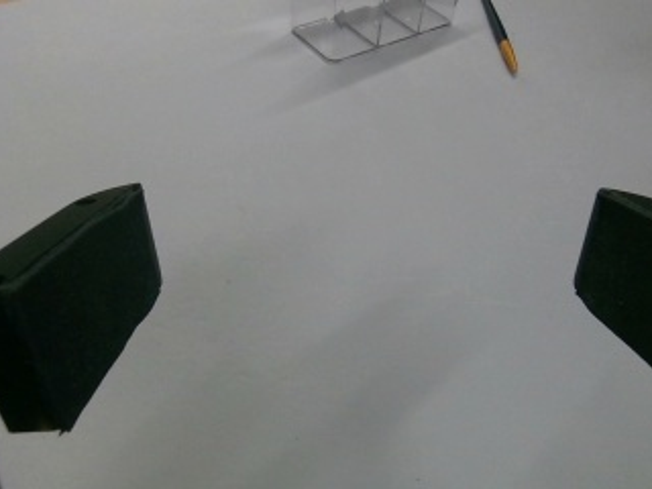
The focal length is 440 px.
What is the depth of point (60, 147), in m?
0.25
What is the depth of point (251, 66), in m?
0.31
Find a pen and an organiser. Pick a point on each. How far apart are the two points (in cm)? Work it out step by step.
Pen: at (500, 33), depth ~ 35.6 cm
Organiser: at (343, 27), depth ~ 30.8 cm
Offset in the image plane ~ 12.9 cm
Depth offset = 35.6 - 30.8 = 4.8 cm
Total distance = sqrt(offset in the image plane**2 + depth offset**2) = sqrt(12.9**2 + 4.8**2) = 13.8 cm
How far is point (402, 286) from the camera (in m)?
0.21
